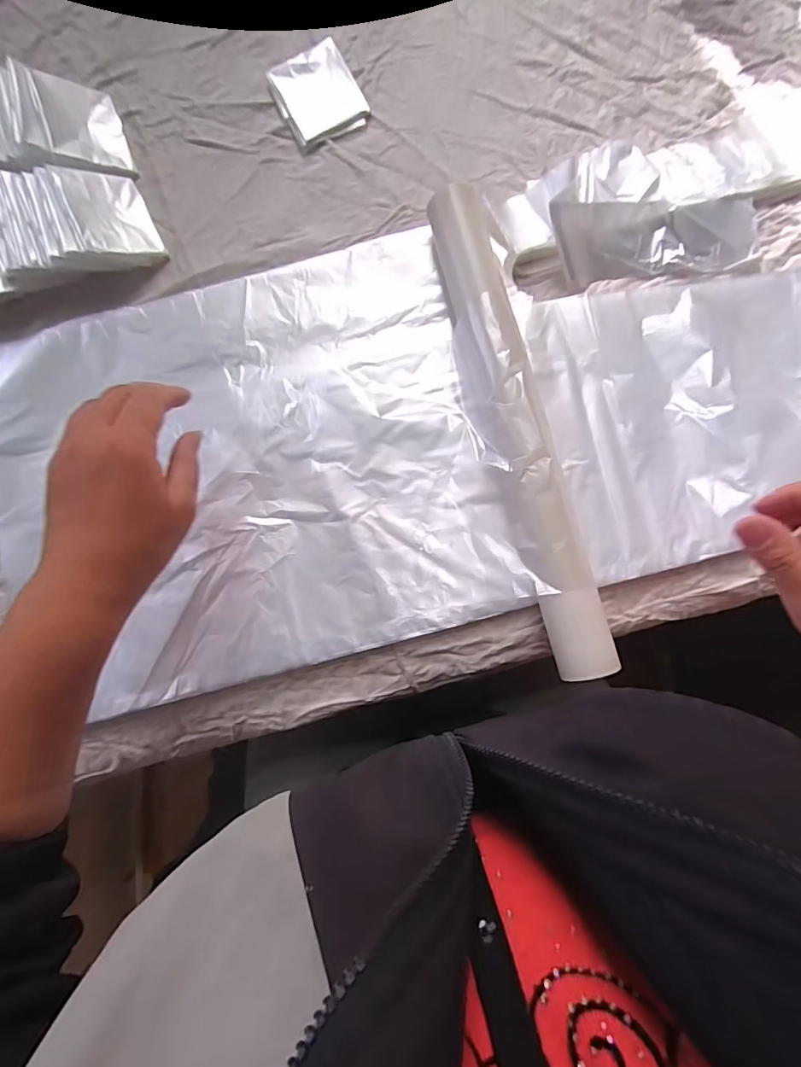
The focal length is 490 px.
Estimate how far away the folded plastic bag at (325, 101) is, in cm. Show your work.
Edges: (294, 56), (339, 137)
Physical size ≈ 8.0 cm
Size in the image = sqrt((339 - 294)^2 + (137 - 56)^2) = 93 px
Distance from the camera = focal length * physical size / size in the image = 490 * 8.0 / 93 = 42.2 cm
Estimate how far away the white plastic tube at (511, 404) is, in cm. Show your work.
Edges: (442, 191), (589, 682)
Physical size ≈ 37.0 cm
Size in the image = sqrt((589 - 442)^2 + (682 - 191)^2) = 513 px
Distance from the camera = focal length * physical size / size in the image = 490 * 37.0 / 513 = 35.3 cm
